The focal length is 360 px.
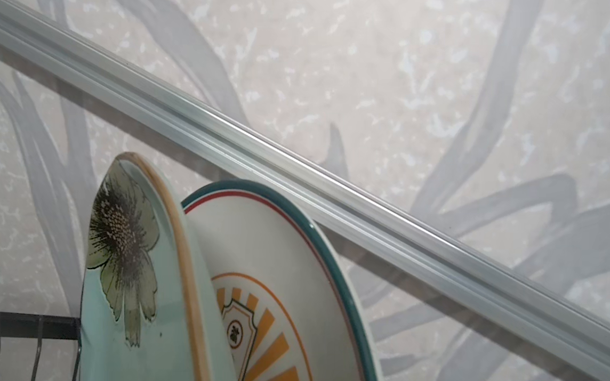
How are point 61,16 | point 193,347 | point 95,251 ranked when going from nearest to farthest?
point 193,347 → point 95,251 → point 61,16

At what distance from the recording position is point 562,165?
28.0 cm

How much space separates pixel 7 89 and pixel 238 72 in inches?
8.31

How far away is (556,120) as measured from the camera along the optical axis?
0.906ft

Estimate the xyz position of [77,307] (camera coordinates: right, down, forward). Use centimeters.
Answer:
(-22.8, 11.0, 31.5)

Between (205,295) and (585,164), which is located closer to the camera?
(205,295)

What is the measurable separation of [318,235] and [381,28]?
19.1 centimetres

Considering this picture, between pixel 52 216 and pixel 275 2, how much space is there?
0.261 m

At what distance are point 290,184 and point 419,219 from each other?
0.102 meters

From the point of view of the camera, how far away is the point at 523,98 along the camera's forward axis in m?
0.274

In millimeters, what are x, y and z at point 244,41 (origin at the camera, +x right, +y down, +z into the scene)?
(-47, -101, 273)

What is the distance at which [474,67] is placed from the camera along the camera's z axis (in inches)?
10.71

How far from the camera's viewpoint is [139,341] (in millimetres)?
163

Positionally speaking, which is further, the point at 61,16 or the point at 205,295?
the point at 61,16

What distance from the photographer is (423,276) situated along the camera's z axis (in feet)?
0.845

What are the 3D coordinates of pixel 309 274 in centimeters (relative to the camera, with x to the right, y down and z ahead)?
(0.1, 2.6, 11.8)

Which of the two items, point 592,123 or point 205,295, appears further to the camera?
point 592,123

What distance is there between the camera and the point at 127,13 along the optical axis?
0.271 meters

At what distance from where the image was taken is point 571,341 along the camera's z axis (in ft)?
0.869

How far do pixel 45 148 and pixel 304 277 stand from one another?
0.972 feet

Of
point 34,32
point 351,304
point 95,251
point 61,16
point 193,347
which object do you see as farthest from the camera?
point 61,16

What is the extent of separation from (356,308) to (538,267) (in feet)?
0.775

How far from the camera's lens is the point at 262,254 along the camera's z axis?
0.435 ft
